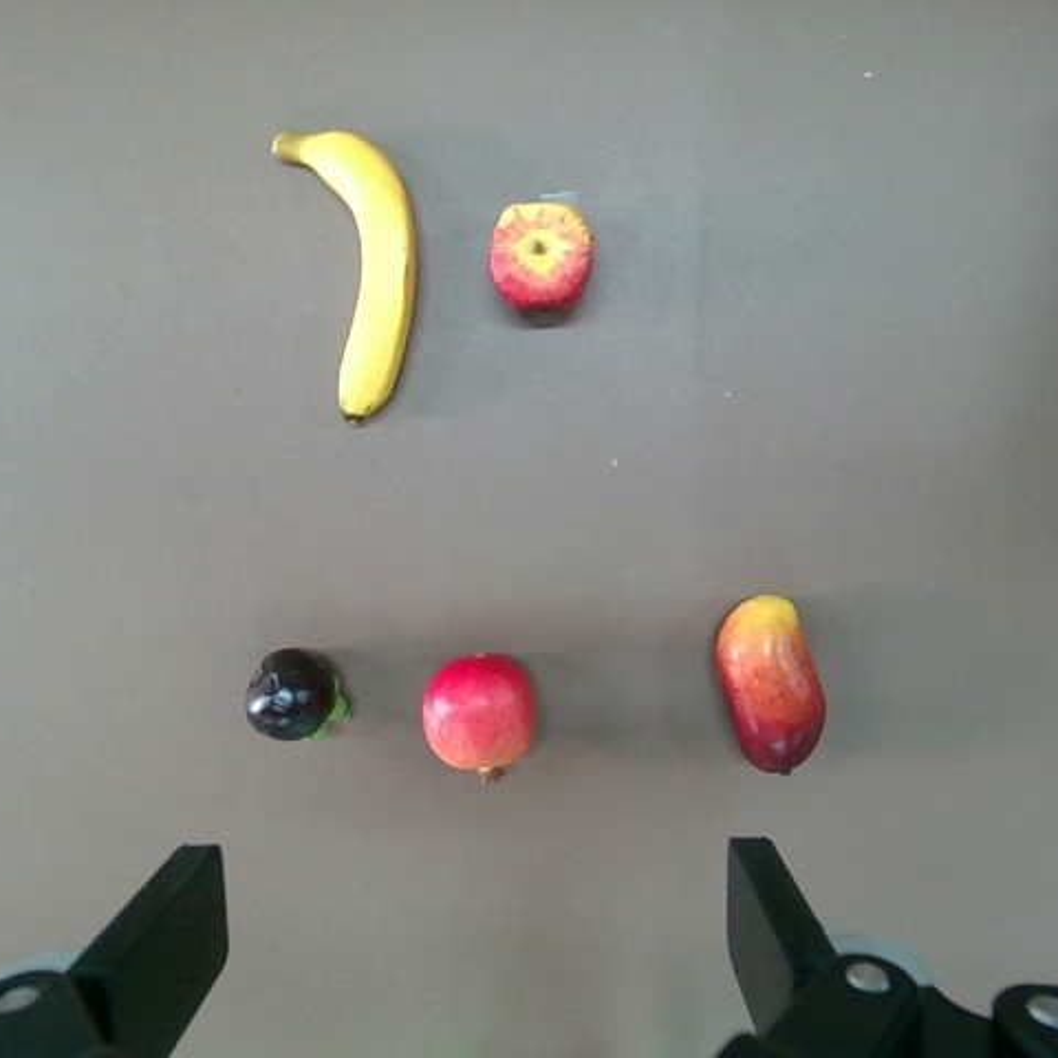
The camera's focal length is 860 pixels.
Q1. Suppose someone rolled the apple directly at the banana. Would it head toward the left or right of the photo?
A1. Left.

Q2. In a mirror-image copy of this photo, is the apple to the right or left of the banana?
A2. Left.

Q3. If the camera photo were rotated 180 degrees, which side of the pomegranate would the dark fruit located at (292, 695) appear on: right or left?
A3. Right.

Q4. Explaining to a person looking back at the camera: is the pomegranate on their left or right relative to the dark fruit located at (292, 695)?
A4. Left.

Q5. If this picture were projected onto a screen, which side would the mango be on for the audience in front: left or right?
A5. Right.

